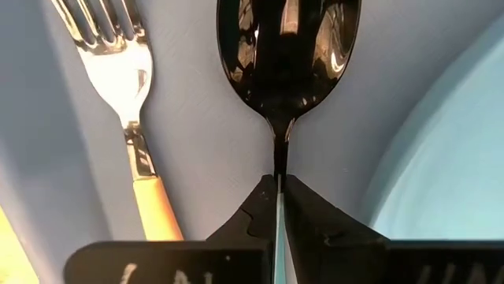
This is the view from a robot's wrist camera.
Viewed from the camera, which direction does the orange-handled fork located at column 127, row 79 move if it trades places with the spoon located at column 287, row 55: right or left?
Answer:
Right.
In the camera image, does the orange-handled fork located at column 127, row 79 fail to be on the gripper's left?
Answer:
No.
